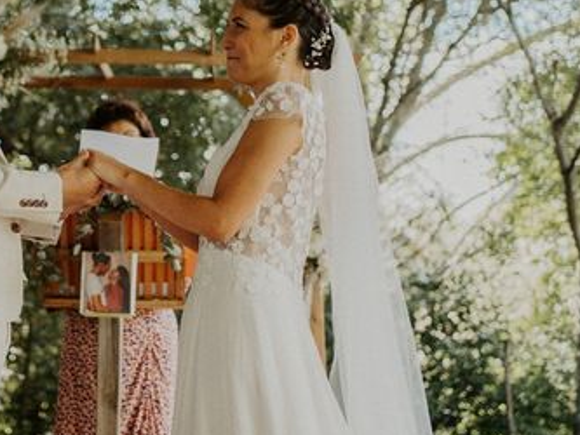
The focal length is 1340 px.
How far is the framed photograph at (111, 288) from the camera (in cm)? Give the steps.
Edge pixels: (107, 251), (107, 317)
True size ≈ 17.6 cm
Apparent size = 317 - 251 = 66 px
Distance = focal length × true size / apparent size = 1340 × 17.6 / 66 = 357.3 cm
